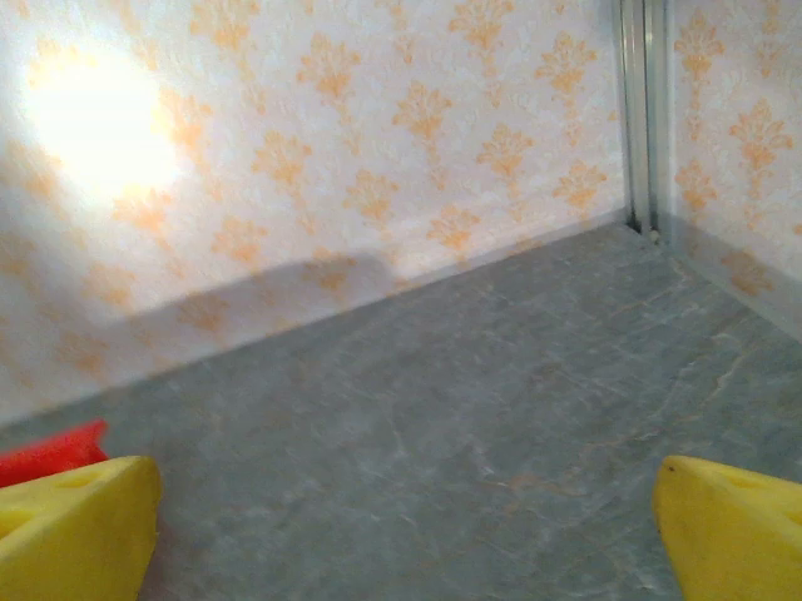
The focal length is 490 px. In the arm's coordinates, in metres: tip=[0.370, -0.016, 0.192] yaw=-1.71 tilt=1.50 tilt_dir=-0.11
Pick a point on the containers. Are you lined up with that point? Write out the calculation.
Containers: pixel (50, 453)
Spot straight below the gripper: below the image
Gap right in the image: about -0.274 m
Gap up in the image: about 0.161 m
Image right, in the arm's axes = (cos(yaw), sin(yaw)) = (cos(-1.71), sin(-1.71)) = (-0.139, -0.990)
Image up, in the arm's axes = (-sin(yaw), cos(yaw)) = (0.990, -0.139)
Move = gap right * image right + gap up * image up = -0.274 * (-0.139, -0.990) + 0.161 * (0.990, -0.139) = (0.197, 0.249) m
New position = tip + move = (0.370, -0.016) + (0.197, 0.249) = (0.567, 0.233) m
Distance to move = sqrt(0.197^2 + 0.249^2) = 0.318 m
Lined up (within 0.02 m)? 0.318 >= 0.02, so no
